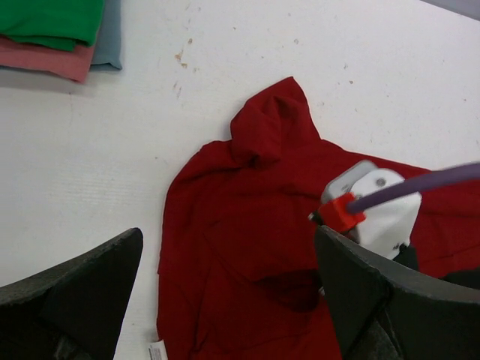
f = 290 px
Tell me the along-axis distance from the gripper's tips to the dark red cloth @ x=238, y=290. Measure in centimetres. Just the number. 5.4
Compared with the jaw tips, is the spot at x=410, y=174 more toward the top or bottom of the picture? top
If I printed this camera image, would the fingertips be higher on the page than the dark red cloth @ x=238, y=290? yes
